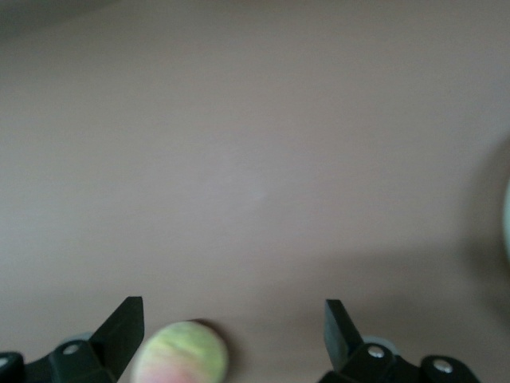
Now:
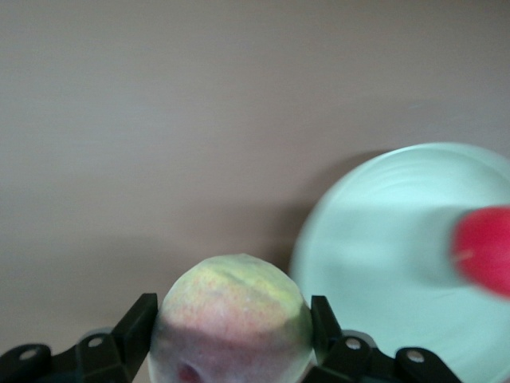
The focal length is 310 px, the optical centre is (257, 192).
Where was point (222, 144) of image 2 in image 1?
[392, 141]
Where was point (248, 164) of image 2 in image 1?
[422, 154]
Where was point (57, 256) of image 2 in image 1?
[263, 274]
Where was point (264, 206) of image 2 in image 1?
[450, 189]
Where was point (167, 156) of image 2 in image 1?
[344, 165]
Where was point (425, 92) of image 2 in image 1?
out of view
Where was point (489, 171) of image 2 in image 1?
out of view
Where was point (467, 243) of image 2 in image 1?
out of view
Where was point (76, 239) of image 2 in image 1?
[277, 256]
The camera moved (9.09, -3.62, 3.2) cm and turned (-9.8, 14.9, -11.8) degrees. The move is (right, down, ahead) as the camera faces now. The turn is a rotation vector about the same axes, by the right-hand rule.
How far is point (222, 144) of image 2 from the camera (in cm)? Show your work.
Same point in image 1: (392, 141)
Lens distortion: small
With the camera's turn undone = (392, 141) rotated by (9.8, -14.9, 11.8) degrees = (320, 111)
Shift in x = 320 - 222 = 98 px
Pixels from centre = 320 - 257 = 63 px
Depth = (focal length * move right - pixels from centre * move ahead) / shift = (310 * 9.09 - 63 * 3.2) / 98 = (2817.9 - 201.6) / 98 = 2616.3 / 98 = 26.7 cm
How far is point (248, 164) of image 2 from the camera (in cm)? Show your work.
Same point in image 1: (422, 154)
Lens distortion: small
With the camera's turn undone = (422, 154) rotated by (9.8, -14.9, 11.8) degrees = (341, 130)
Shift in x = 341 - 248 = 93 px
Pixels from centre = 341 - 257 = 84 px
Depth = (focal length * move right - pixels from centre * move ahead) / shift = (310 * 9.09 - 84 * 3.2) / 93 = (2817.9 - 268.8) / 93 = 2549.1 / 93 = 27.4 cm
